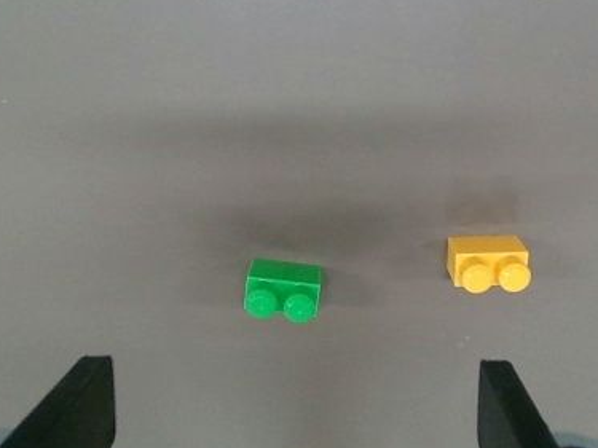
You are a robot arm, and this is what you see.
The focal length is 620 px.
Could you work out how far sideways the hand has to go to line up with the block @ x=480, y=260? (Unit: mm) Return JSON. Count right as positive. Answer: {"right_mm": 129}
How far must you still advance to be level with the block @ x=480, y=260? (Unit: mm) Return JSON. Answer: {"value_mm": 350}
